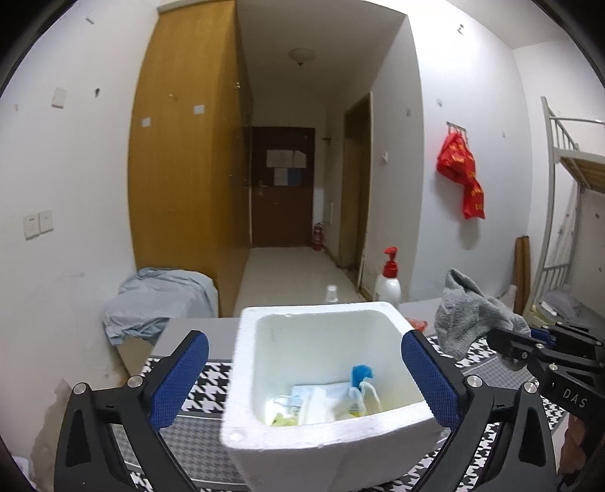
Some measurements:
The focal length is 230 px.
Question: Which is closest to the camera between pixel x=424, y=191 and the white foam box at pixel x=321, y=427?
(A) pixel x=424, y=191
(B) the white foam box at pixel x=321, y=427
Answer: (B)

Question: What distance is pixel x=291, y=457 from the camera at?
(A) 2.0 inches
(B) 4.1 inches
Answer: (B)

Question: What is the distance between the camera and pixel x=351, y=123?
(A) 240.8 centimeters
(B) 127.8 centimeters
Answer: (A)

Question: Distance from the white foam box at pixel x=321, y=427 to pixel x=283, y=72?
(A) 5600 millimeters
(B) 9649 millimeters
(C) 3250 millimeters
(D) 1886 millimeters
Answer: (C)

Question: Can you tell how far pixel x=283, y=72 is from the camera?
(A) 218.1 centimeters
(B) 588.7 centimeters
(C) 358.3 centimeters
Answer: (A)

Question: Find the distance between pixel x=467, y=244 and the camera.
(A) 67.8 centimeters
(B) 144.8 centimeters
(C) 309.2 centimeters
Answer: (B)

